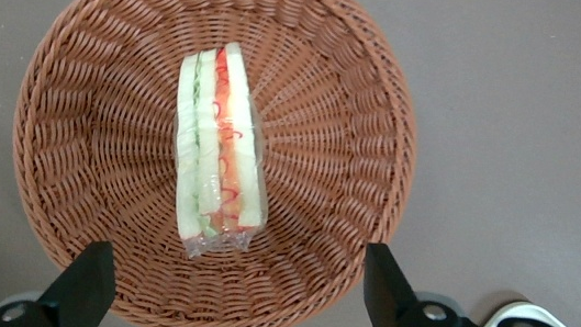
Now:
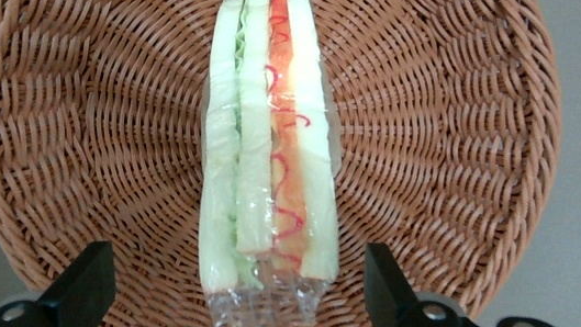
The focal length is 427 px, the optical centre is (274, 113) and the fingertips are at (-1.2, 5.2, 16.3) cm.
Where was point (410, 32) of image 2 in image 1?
[316, 68]
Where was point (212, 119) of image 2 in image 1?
[180, 138]
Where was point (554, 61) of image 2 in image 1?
[405, 83]
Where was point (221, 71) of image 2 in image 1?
[185, 107]
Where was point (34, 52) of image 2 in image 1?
[55, 104]
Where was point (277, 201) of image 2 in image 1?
[223, 184]
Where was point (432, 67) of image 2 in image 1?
[335, 91]
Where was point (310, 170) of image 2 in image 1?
[241, 164]
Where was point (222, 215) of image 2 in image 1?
[189, 194]
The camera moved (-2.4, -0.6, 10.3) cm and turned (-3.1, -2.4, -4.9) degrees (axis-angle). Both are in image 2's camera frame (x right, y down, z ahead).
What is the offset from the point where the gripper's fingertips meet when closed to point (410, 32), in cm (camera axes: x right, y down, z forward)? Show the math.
Match in image 1: (316, 68)
Lens distortion: small
With the camera's turn undone = (316, 68) rotated by (3.1, 2.4, 4.9) degrees = (339, 49)
Shift in x = 339 - 410 = -71 px
Pixels from centre = 339 - 274 = 65 px
Depth = (focal length * move right - pixels from centre * move ahead) / shift = (427 * (-2.4) - 65 * 10.3) / (-71) = (-1024.8 - 669.5) / (-71) = -1694.3 / (-71) = 23.9 cm
Right of the camera = (x - centre x) * depth / focal length = (410 - 274) * 23.9 / 427 = 7.6 cm
Down from the camera = (y - centre y) * depth / focal length = (32 - 113) * 23.9 / 427 = -4.5 cm
From the fingertips = (right, down, depth) - fingertips = (7.6, -4.5, 23.9) - (-1.2, 5.2, 16.3) = (8.8, -9.7, 7.6) cm
Between the fingers? no
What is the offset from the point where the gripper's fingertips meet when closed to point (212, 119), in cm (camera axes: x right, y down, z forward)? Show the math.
Match in image 1: (180, 138)
Lens distortion: small
With the camera's turn undone = (180, 138) rotated by (3.1, 2.4, 4.9) degrees = (198, 108)
Shift in x = 198 - 212 = -14 px
Pixels from centre = 198 - 274 = -76 px
Depth = (focal length * move right - pixels from centre * move ahead) / shift = (427 * (-2.4) - (-76) * 10.3) / (-14) = (-1024.8 - (-782.8)) / (-14) = -242 / (-14) = 17.3 cm
Right of the camera = (x - centre x) * depth / focal length = (212 - 274) * 17.3 / 427 = -2.5 cm
Down from the camera = (y - centre y) * depth / focal length = (119 - 113) * 17.3 / 427 = 0.2 cm
From the fingertips = (right, down, depth) - fingertips = (-2.5, 0.2, 17.3) - (-1.2, 5.2, 16.3) = (-1.3, -5.0, 1.0) cm
Between the fingers? no
